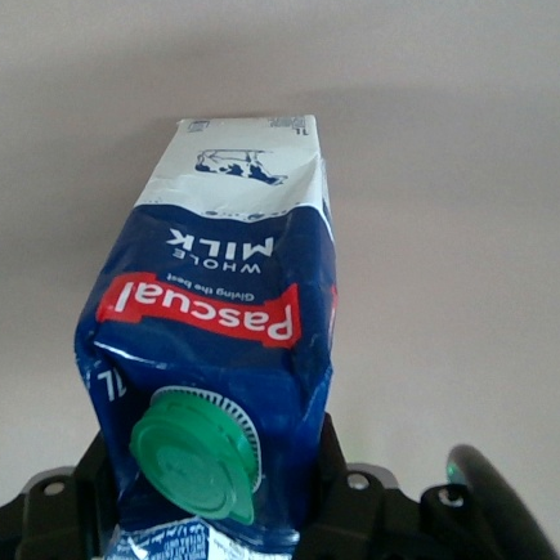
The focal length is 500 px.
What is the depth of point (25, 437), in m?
0.525
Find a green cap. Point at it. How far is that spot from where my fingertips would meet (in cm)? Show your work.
Where the fingertips would meet: pixel (218, 434), depth: about 16.4 cm
Green cap: pixel (192, 451), depth: about 10.8 cm
Forward = object depth - fingertip depth = 10.8 - 16.4 = -5.6 cm
Right of the fingertips: about -0.2 cm
Down from the fingertips: about -1.7 cm
Distance = sqrt(forward^2 + right^2 + down^2) = sqrt((-5.6)^2 + (-0.2)^2 + (-1.7)^2) = 5.9 cm
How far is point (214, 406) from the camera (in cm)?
11.1
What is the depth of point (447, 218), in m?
0.384
